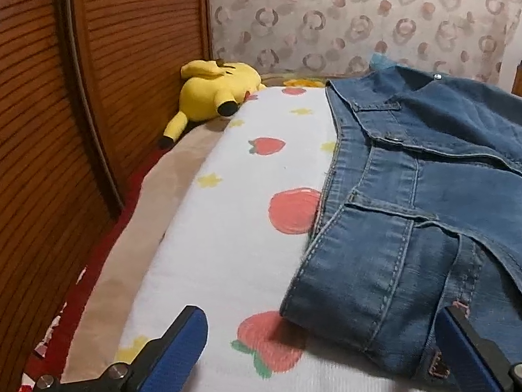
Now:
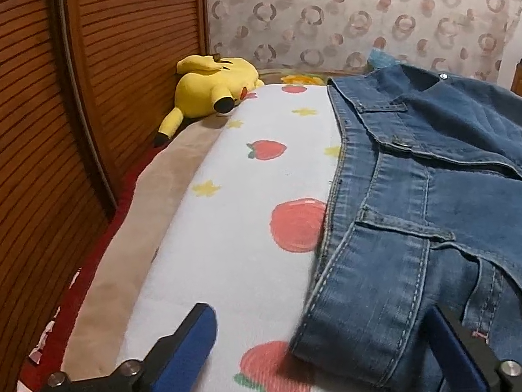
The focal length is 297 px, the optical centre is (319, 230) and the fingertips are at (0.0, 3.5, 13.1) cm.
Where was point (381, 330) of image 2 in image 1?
[363, 294]
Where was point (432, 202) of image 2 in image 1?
[420, 191]
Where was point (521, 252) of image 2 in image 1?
[504, 233]
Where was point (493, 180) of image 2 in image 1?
[482, 171]
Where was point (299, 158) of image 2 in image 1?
[296, 153]
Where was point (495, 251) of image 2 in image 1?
[477, 230]
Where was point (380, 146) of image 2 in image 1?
[372, 141]
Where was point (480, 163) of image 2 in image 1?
[469, 156]
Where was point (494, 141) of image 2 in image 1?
[485, 136]
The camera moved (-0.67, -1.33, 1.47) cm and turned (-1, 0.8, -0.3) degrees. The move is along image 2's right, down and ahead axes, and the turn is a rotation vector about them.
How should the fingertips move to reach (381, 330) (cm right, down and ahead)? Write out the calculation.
In image 1: (363, 294)
Lens distortion: too large to triangulate
Depth by eye ≈ 10.9 cm
Right of the camera ≈ 2.4 cm
Down from the camera ≈ 3.9 cm
From the fingertips = (right, down, depth) - fingertips = (2.4, 3.9, 10.9) - (0.0, 3.5, 13.1) = (2.4, 0.4, -2.2) cm
Is that point where the fingertips would close? maybe
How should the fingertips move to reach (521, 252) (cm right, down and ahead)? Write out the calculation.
In image 1: (504, 233)
Lens distortion: too large to triangulate
Depth by eye ≈ 15.1 cm
Right of the camera ≈ 12.4 cm
Down from the camera ≈ 1.3 cm
From the fingertips = (right, down, depth) - fingertips = (12.4, 1.3, 15.1) - (0.0, 3.5, 13.1) = (12.4, -2.2, 2.0) cm
Is that point where the fingertips would close? no
